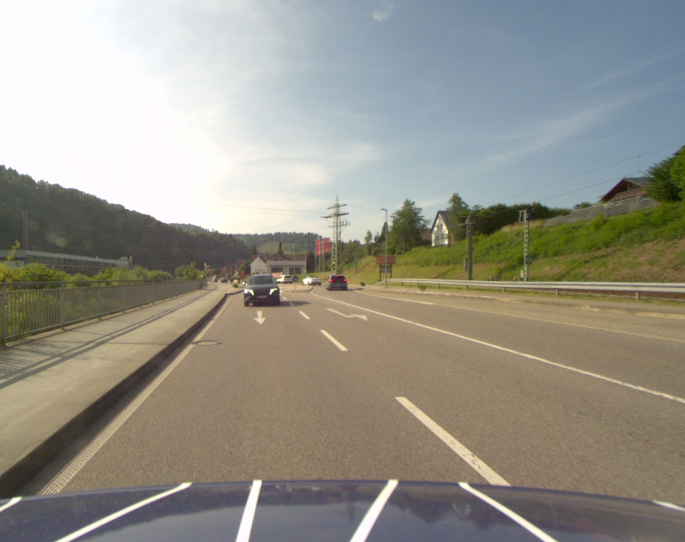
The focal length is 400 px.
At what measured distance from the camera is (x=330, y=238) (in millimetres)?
80150

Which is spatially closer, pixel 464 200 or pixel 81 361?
pixel 81 361

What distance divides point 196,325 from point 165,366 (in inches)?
184

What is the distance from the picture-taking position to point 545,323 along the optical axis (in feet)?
43.7

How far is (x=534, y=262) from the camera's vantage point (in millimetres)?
46369

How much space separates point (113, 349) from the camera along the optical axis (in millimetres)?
7385

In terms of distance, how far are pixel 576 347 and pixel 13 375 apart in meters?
10.6

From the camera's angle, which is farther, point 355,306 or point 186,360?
point 355,306

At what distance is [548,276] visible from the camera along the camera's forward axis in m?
39.6

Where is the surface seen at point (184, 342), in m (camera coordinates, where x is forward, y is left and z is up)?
(9.32, 3.95, -1.76)

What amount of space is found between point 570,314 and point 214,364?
43.4ft

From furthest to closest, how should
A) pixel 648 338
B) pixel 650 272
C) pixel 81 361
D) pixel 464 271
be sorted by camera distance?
pixel 464 271, pixel 650 272, pixel 648 338, pixel 81 361

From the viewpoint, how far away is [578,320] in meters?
14.1

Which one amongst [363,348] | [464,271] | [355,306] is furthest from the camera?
[464,271]

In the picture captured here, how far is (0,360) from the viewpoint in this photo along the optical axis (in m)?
5.94

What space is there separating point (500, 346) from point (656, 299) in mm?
14607

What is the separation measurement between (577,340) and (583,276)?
28020 millimetres

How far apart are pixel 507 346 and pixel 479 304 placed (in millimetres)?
10746

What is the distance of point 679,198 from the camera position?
38312mm

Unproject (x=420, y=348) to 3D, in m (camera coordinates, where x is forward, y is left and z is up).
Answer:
(9.09, -1.52, -1.66)

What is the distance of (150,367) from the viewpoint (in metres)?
6.25

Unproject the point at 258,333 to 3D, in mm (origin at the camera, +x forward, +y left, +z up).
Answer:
(11194, 2502, -1789)

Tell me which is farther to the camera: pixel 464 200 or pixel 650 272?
pixel 464 200
